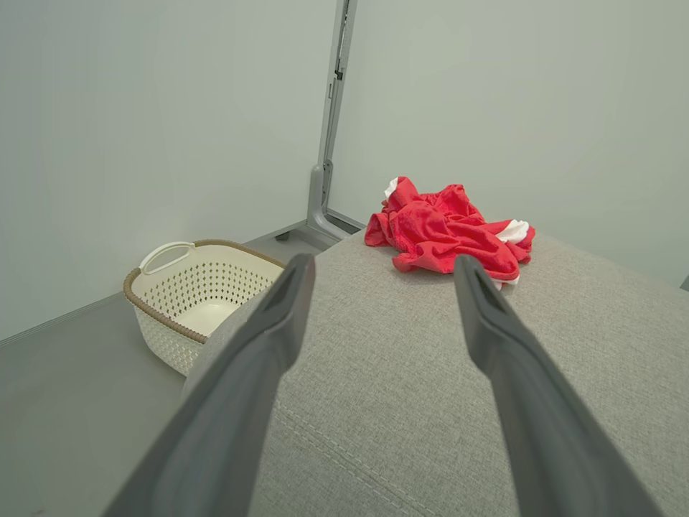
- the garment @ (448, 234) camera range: 387mm.
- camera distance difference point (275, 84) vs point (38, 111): 290mm.
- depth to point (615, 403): 256mm.
